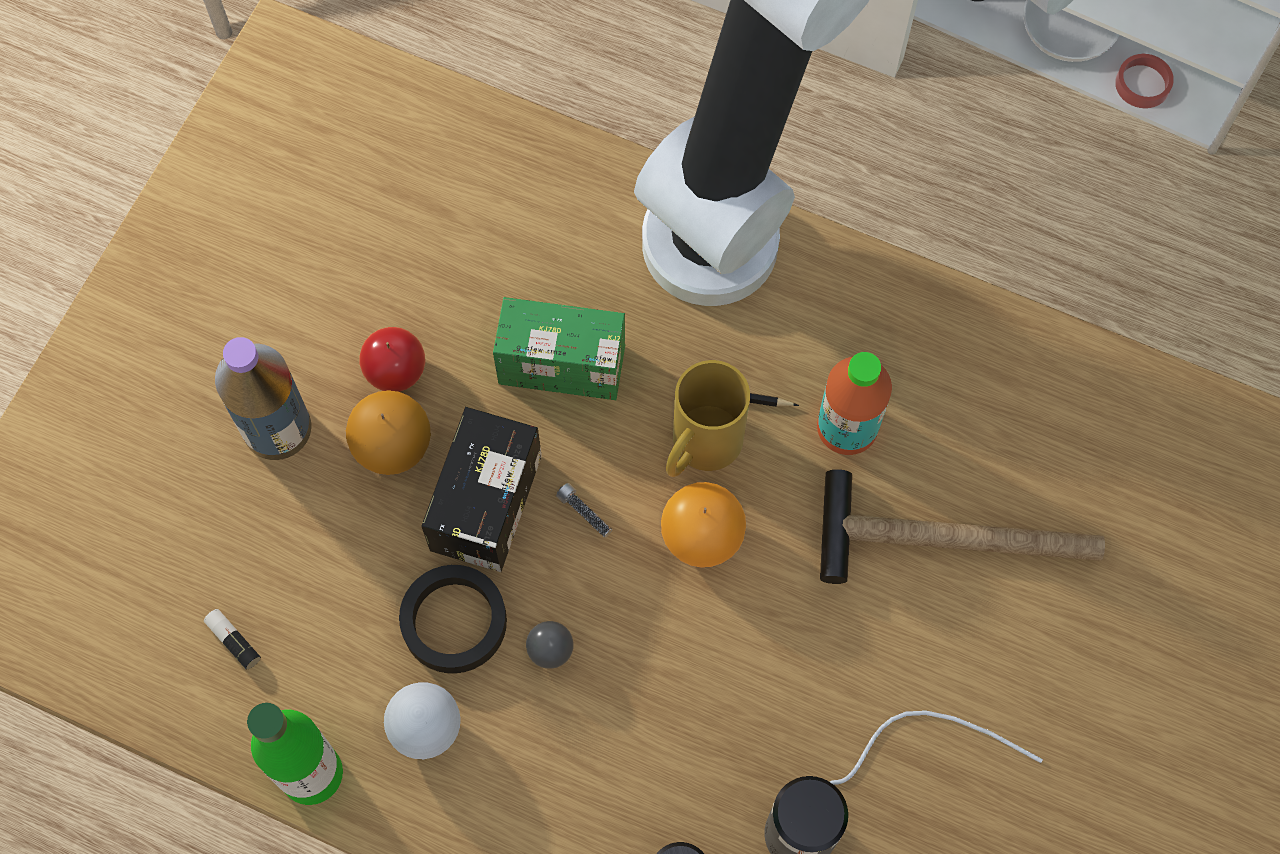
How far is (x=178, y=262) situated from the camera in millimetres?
1931

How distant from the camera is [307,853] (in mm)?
2638

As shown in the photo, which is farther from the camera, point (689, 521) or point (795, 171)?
point (795, 171)

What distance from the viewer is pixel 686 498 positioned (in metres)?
1.763

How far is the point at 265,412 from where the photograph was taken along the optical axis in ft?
5.703

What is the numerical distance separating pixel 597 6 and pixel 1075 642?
173.3 cm

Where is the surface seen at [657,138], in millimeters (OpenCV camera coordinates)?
(29, -481, 3066)

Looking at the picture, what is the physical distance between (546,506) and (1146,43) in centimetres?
155.4

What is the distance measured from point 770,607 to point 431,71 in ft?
2.309

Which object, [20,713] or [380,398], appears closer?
[380,398]

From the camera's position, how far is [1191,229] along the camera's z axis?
3006mm

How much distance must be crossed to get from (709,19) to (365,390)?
4.880 ft

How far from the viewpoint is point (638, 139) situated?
3.065 meters

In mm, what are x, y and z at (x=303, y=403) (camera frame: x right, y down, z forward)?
(-334, -23, 1824)

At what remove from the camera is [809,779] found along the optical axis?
5.296 feet

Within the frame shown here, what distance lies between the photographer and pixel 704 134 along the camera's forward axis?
172.2 cm

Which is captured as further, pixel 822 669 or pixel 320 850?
pixel 320 850
